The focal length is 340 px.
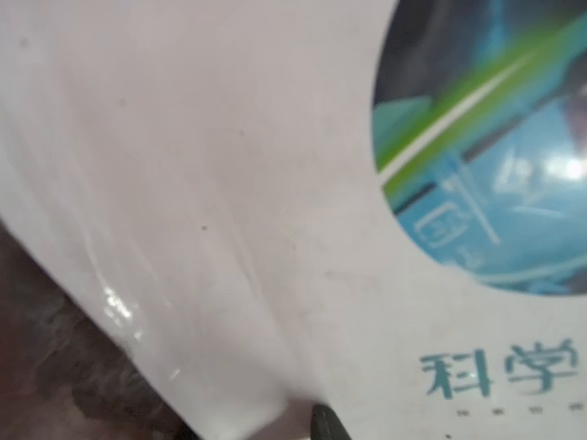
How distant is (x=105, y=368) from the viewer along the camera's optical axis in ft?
0.25

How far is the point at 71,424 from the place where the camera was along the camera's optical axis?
7.5 centimetres

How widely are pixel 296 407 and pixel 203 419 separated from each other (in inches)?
1.05

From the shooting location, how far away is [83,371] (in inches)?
2.88

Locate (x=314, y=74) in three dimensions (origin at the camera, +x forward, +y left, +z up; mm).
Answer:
(52, -3, 20)

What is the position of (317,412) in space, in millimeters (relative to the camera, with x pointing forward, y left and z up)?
(88, -6, -48)

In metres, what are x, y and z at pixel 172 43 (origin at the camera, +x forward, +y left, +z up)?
(0.049, 0.018, 0.024)

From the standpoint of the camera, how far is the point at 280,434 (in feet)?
0.33

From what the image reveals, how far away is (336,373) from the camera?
0.09 meters

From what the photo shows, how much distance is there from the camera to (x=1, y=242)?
0.06 meters

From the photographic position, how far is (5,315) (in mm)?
63

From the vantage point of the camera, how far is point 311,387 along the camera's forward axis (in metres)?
0.10

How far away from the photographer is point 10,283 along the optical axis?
0.06m
